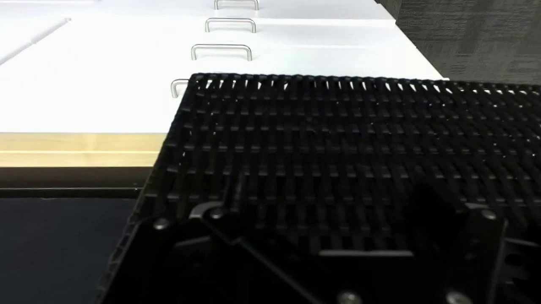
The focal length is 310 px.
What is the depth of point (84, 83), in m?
0.494
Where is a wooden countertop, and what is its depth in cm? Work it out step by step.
Pixel: (85, 148)
Edges: (82, 133), (82, 167)
Size in pixels = 167 - 133 = 34 px
Real size ≈ 4.1 cm
Depth = focal length * real size / size in pixels = 310 * 4.1 / 34 = 37.4 cm
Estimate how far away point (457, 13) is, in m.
1.105
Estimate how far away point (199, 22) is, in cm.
73.5
